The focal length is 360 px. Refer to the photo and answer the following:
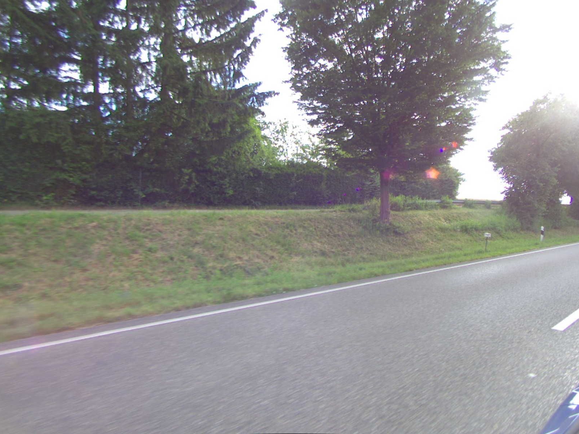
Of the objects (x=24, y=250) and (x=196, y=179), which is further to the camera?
(x=196, y=179)

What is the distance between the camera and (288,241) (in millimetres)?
12086

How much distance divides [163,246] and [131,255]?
0.96 m

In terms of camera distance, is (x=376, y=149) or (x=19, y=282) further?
(x=376, y=149)

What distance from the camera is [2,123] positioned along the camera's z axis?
12.5 m

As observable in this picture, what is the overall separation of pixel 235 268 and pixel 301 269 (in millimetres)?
1963

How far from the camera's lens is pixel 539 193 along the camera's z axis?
2813 cm

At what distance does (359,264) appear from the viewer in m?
10.9

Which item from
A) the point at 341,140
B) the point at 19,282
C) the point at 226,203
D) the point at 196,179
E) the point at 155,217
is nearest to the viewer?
the point at 19,282

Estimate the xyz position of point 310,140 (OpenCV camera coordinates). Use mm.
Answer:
(1445, -5020, 24243)

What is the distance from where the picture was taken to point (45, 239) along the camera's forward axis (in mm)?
8351

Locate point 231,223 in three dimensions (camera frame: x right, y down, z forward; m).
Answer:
(-1.92, 0.21, 11.96)

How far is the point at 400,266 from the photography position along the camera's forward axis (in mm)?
10338

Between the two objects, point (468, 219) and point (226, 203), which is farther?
point (468, 219)

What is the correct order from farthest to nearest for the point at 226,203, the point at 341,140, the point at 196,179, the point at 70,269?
1. the point at 226,203
2. the point at 196,179
3. the point at 341,140
4. the point at 70,269

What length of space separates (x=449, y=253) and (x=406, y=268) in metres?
4.87

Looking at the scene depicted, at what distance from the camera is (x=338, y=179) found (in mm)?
23912

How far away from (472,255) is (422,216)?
7121 mm

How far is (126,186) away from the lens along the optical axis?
15.3 m

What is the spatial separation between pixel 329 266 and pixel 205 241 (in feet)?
12.5

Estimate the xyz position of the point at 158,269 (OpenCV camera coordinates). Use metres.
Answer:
(-3.17, 1.23, 8.76)

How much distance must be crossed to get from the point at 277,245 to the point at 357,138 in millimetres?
6116

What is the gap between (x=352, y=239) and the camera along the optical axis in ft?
46.8
